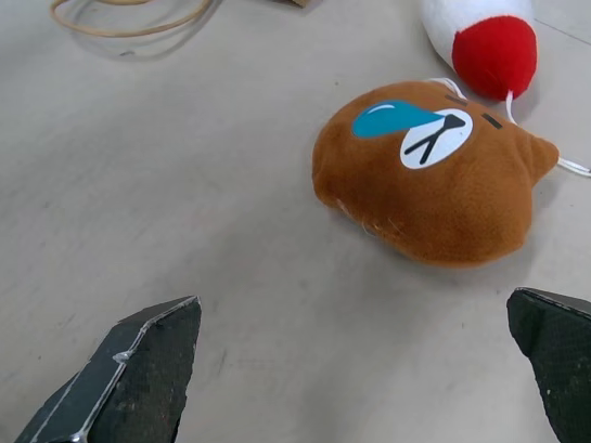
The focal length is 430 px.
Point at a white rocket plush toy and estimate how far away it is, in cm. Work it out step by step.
Location: (483, 38)
Endpoints: (436, 50), (536, 50)
Apparent span = 536 − 436 = 100 px
True span ≈ 5.3 cm
Distance from the camera = focal length × true span / apparent span = 430 × 5.3 / 100 = 22.8 cm
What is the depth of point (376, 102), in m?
0.192
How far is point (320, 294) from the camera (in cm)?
18.3
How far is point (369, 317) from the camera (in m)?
0.178
